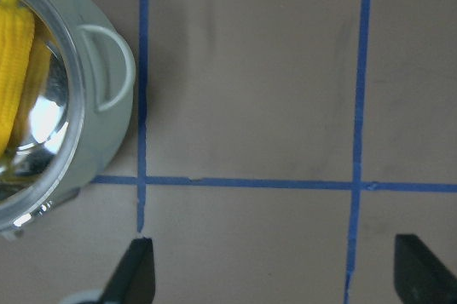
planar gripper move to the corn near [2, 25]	227 millimeters to the left, 107 millimeters up
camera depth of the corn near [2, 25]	352 millimeters
